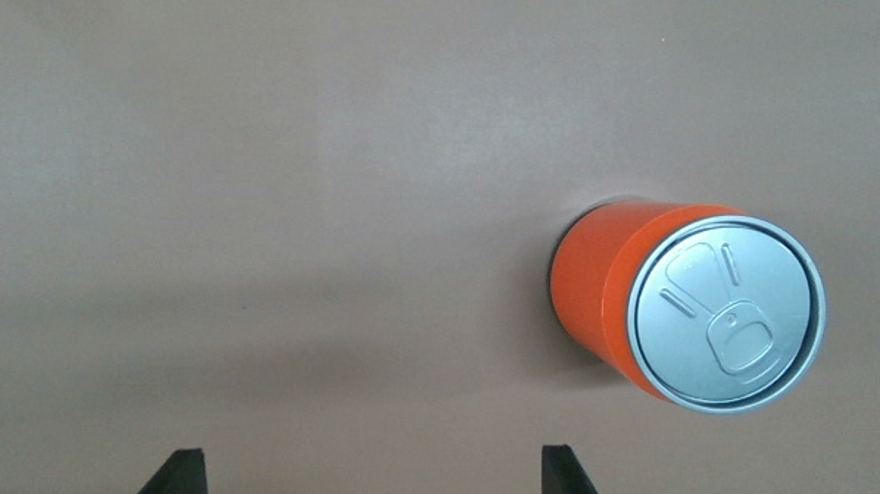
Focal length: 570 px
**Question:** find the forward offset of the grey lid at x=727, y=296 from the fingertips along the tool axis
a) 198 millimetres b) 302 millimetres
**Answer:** b) 302 millimetres

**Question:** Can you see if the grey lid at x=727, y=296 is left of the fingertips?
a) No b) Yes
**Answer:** a) No

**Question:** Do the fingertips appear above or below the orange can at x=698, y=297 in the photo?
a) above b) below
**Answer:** b) below

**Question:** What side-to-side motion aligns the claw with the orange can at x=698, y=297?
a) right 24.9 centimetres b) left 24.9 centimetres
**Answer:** a) right 24.9 centimetres

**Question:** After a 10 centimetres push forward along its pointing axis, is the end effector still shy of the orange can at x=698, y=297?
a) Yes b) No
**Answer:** a) Yes

